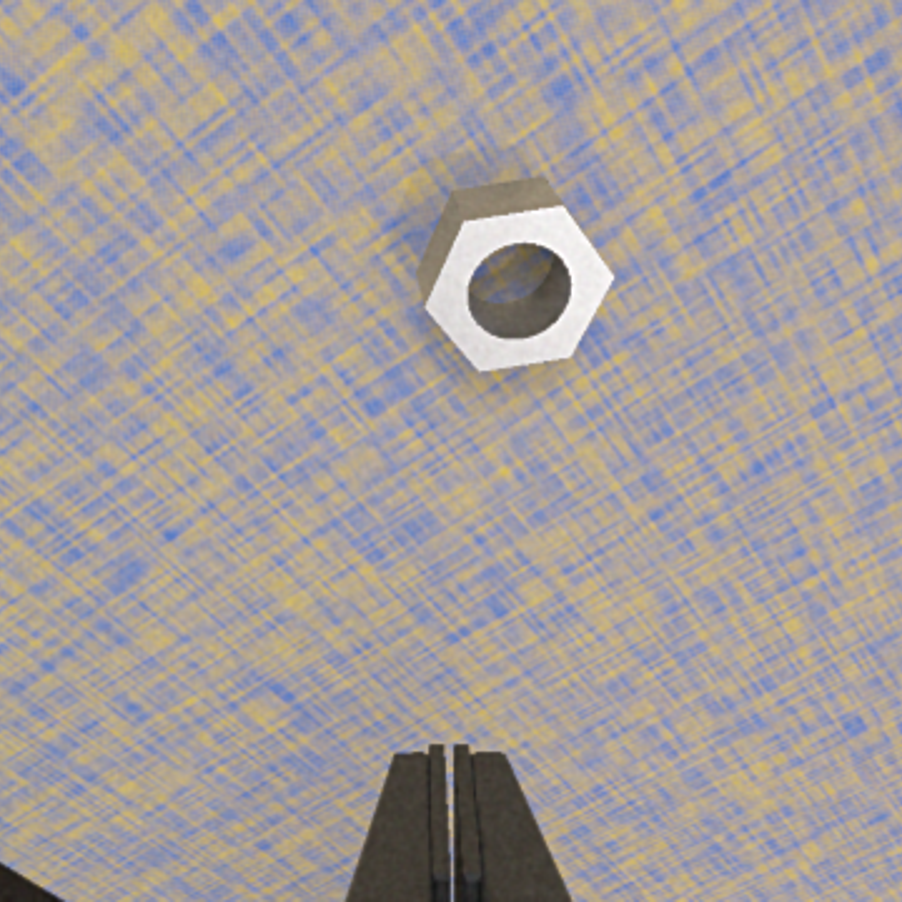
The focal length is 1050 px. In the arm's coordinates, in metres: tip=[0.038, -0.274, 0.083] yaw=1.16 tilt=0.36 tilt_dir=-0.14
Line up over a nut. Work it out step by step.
Nut: at (527, 316)
Going straight down, the gripper lands at: (350, 184)
Error right in the picture ≈ 0.041 m
Error up in the picture ≈ -0.032 m
Picture right, in the arm's axes = (cos(yaw), sin(yaw)) = (cos(1.16), sin(1.16)) = (0.399, 0.917)
Picture up, in the arm's axes = (-sin(yaw), cos(yaw)) = (-0.917, 0.399)
Move = error right * picture right + error up * picture up = 0.041 * (0.399, 0.917) + (-0.032) * (-0.917, 0.399) = (0.046, 0.025) m
Goal = tip + move = (0.038, -0.274) + (0.046, 0.025) = (0.084, -0.249) m
Distance to move = sqrt(0.046^2 + 0.025^2) = 0.052 m
Lined up before moving (within 0.02 m)? 0.052 >= 0.02, so no
